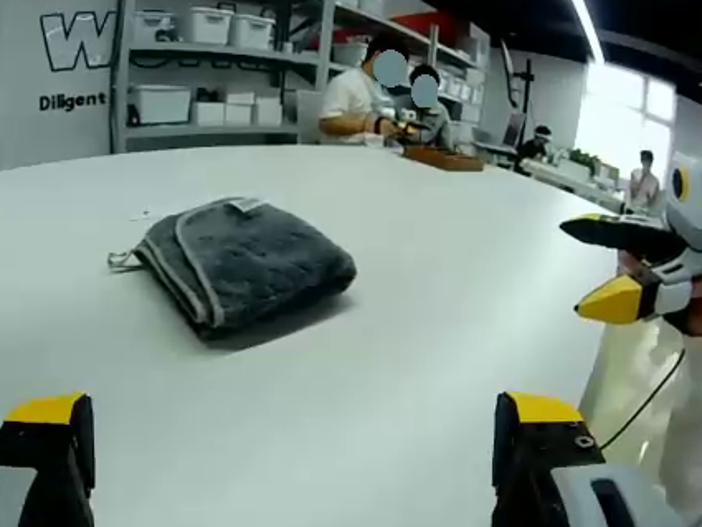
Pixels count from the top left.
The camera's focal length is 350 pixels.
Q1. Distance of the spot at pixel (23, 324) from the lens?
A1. 21.0 cm

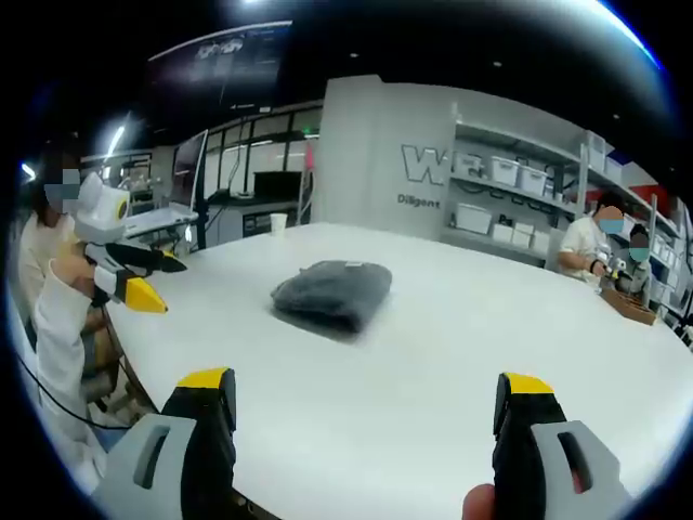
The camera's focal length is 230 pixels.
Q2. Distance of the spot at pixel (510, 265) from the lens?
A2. 90.4 cm

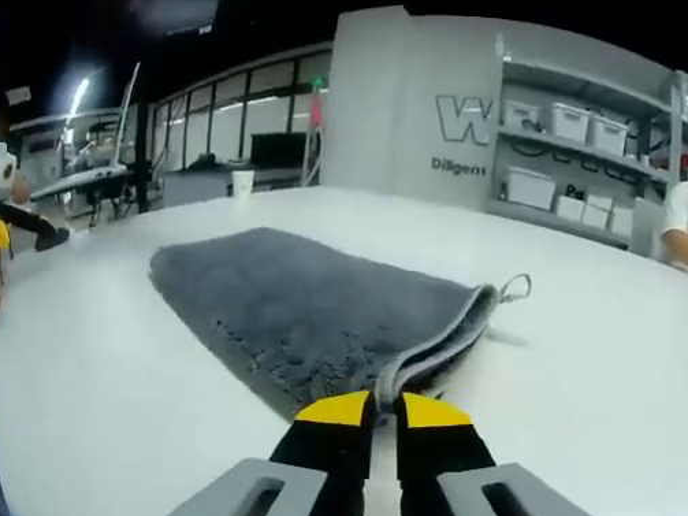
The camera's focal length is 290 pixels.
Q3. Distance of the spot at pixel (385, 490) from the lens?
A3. 10.0 cm

